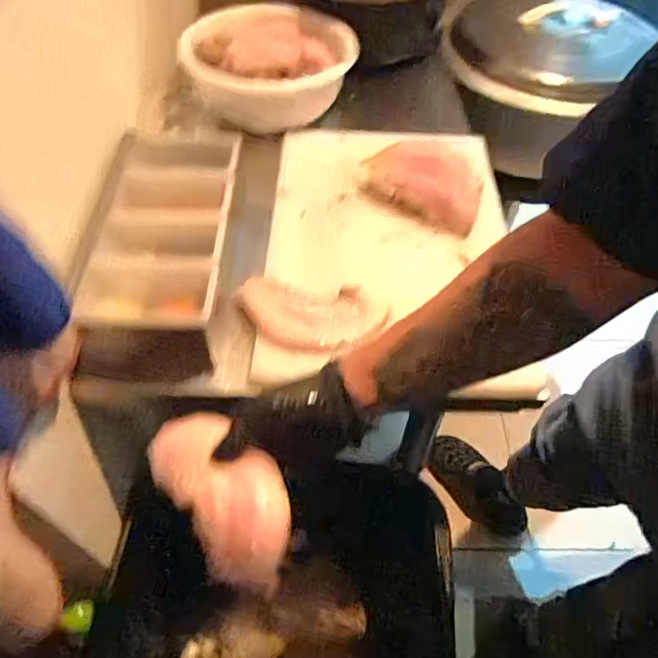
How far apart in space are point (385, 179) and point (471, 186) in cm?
11.5

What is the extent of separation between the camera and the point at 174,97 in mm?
725

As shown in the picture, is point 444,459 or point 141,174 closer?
point 141,174

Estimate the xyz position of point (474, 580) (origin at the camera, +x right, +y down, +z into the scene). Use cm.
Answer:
(31.4, 54.2, 112.5)

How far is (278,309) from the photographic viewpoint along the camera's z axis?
0.559m

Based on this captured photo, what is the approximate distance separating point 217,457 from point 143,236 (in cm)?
28.7

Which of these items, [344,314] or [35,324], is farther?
[344,314]

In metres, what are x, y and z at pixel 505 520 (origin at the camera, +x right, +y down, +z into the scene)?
(0.405, 0.437, 1.193)

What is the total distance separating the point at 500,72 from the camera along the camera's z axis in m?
0.894

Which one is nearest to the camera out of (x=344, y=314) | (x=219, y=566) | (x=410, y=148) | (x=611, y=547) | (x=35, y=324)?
(x=35, y=324)

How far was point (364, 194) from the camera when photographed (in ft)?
2.318

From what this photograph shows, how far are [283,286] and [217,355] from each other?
106 millimetres

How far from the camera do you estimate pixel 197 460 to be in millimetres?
417

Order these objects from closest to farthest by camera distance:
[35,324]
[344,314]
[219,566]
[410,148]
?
[35,324]
[219,566]
[344,314]
[410,148]

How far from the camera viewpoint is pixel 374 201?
2.284 feet

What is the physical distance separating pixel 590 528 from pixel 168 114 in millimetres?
1173

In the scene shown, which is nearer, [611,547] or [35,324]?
[35,324]

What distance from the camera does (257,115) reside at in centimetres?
76.9

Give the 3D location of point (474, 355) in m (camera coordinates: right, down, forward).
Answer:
(0.109, 0.020, 0.391)

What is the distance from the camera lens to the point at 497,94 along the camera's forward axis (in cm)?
88.2

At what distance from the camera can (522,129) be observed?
0.897m

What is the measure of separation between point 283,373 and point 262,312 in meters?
0.071

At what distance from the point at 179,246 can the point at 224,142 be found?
180 millimetres
